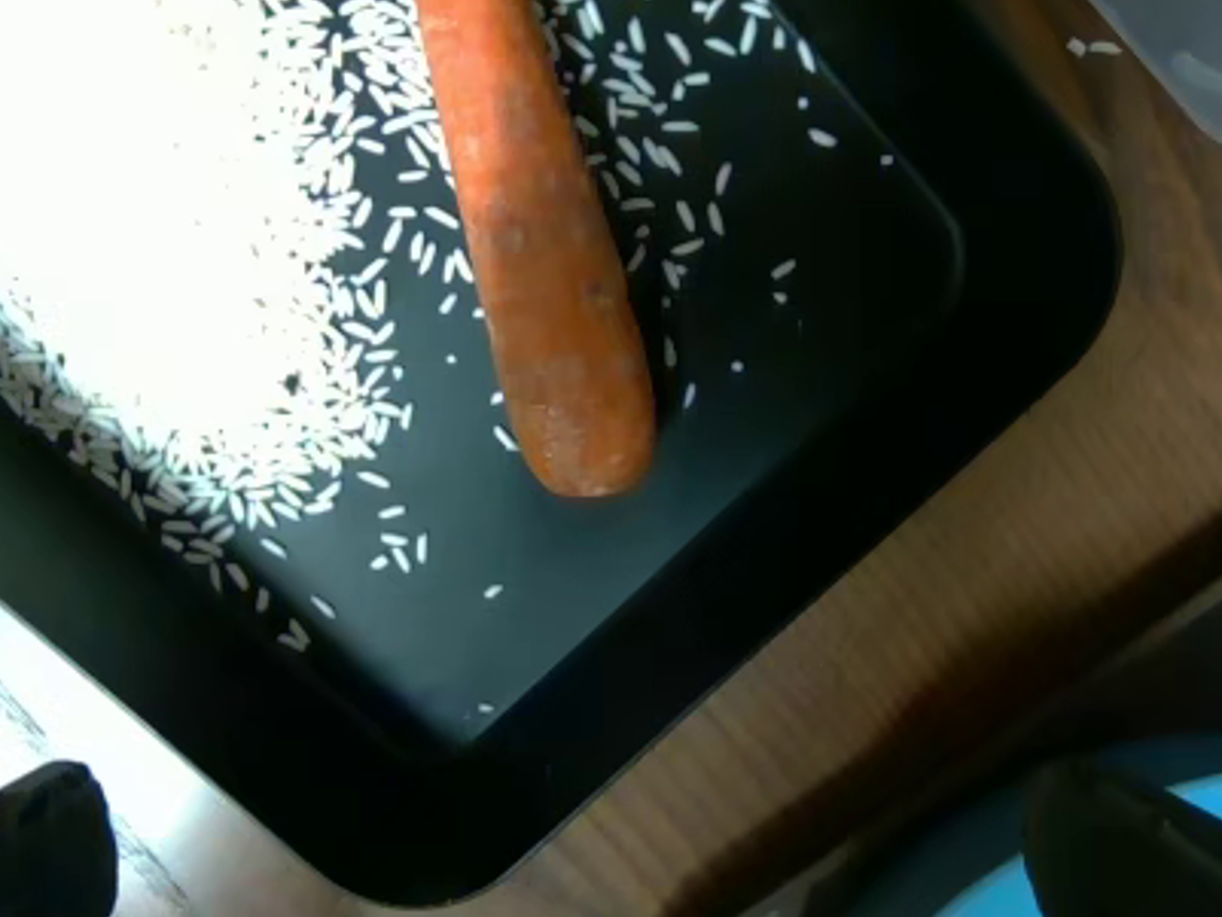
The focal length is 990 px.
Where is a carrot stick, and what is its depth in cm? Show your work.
Position in the image: (550, 281)
Edges: (462, 214), (589, 183)
Apparent size = √((589 - 462)² + (214 - 183)²) = 131 px
Physical size ≈ 2.4 cm
Distance = focal length · physical size / apparent size = 990 · 2.4 / 131 = 18.1 cm
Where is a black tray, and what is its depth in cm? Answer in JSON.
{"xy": [403, 781], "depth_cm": 21.9}
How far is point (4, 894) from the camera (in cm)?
8.2
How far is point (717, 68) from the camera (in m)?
0.195
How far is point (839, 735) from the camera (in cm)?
23.0
